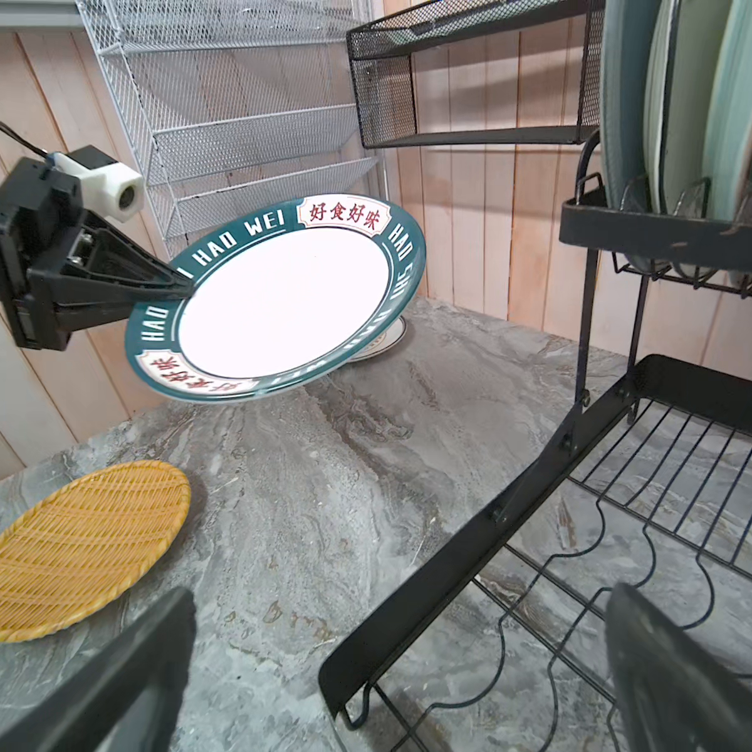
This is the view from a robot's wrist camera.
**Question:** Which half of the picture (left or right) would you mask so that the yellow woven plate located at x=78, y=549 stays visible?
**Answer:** Right

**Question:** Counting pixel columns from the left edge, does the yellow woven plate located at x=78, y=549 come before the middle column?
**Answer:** Yes

